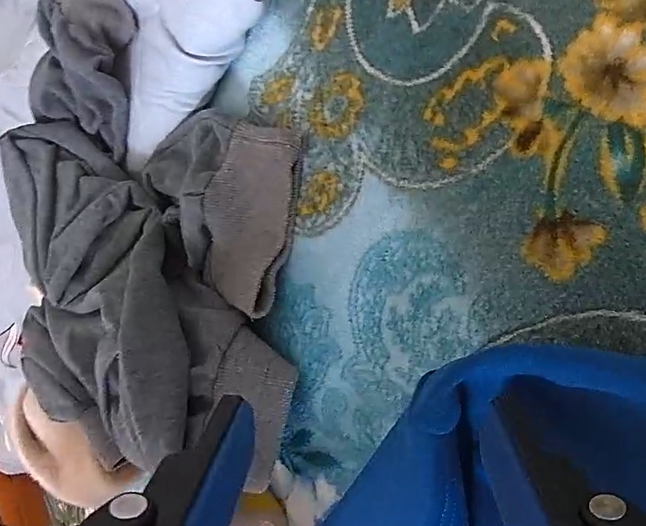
Which is further into the scene, pixel (18, 429) or pixel (592, 318)? pixel (18, 429)
Distance of pixel (519, 36) from the lens? Use centimeters. Roughly is fine. Spell it out. eighteen centimetres
Order pixel (59, 301) and pixel (595, 329) by distance to the camera: which is closest? pixel (595, 329)
Give the depth of pixel (41, 467) relative to the camera. Use centimeters. Roughly is fine. Spell it out. thirty-six centimetres
Tell me if pixel (545, 2) is beyond 36 centimetres from the camera. Write 1 for yes and 0 for no. 0
what's the real distance pixel (545, 2) to pixel (41, 467)
Use centimeters. Roughly is fine. Spell it out. forty-six centimetres
